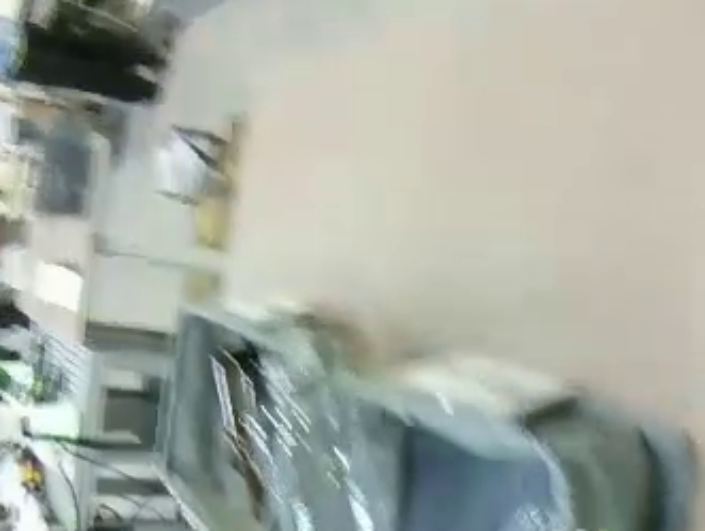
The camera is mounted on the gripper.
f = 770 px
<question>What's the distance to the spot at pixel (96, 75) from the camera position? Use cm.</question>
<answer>Maybe 419.6 cm.</answer>
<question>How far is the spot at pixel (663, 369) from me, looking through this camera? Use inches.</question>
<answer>17.1 in.</answer>
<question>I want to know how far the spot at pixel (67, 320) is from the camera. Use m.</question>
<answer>2.088 m, roughly.</answer>
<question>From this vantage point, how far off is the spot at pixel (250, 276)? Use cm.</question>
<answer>Approximately 93.5 cm.</answer>
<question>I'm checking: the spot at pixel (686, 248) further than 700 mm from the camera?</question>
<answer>nope</answer>
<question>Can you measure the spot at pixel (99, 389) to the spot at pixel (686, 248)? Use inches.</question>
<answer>I get 81.3 in.</answer>
